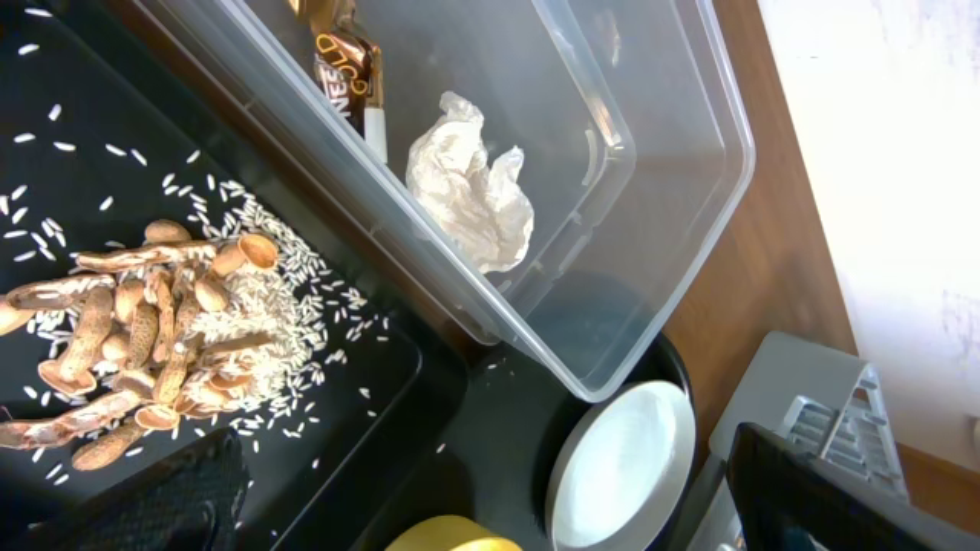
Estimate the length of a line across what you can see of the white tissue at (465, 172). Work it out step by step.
Physical size ≈ 7.3 cm
Edge pixels: (428, 132), (529, 241)
Size in pixels = sqrt((529 - 428)^2 + (241 - 132)^2) = 149 px
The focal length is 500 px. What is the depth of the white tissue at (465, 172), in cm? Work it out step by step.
Distance = focal length * physical size / size in pixels = 500 * 7.3 / 149 = 24.5 cm
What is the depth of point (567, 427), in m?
0.40
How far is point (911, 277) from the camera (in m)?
0.61
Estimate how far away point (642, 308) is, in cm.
27.6
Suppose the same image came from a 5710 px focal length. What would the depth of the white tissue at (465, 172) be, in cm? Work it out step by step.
Distance = focal length * physical size / size in pixels = 5710 * 7.3 / 149 = 279.8 cm
